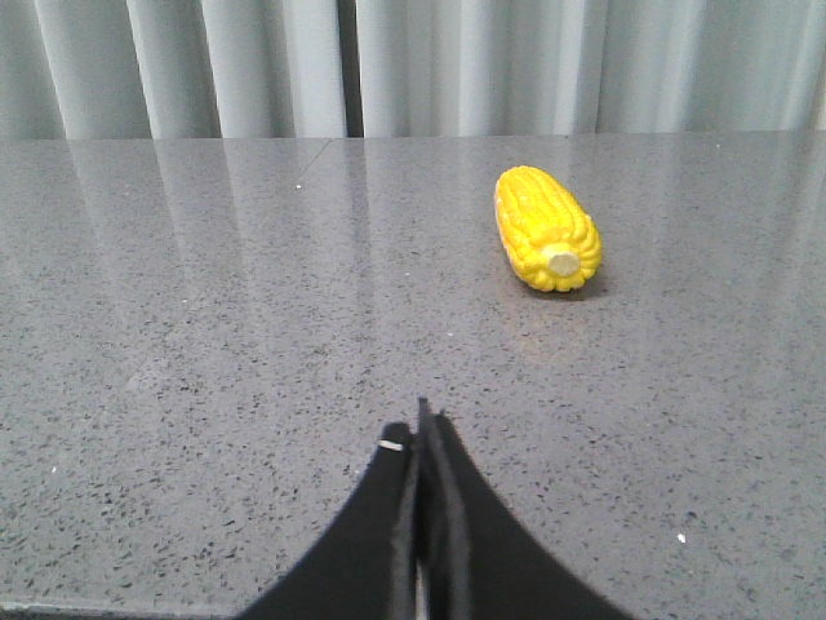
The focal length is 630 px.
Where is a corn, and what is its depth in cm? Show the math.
Position in the image: (547, 229)
Edge pixels: (503, 246), (585, 210)
Apparent size = √((585 - 503)² + (246 - 210)²) = 90 px
Actual size ≈ 5.0 cm
Depth = focal length · actual size / apparent size = 630 · 5.0 / 90 = 35.0 cm
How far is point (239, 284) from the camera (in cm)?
38.9
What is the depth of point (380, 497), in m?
0.086
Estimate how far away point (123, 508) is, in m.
0.225
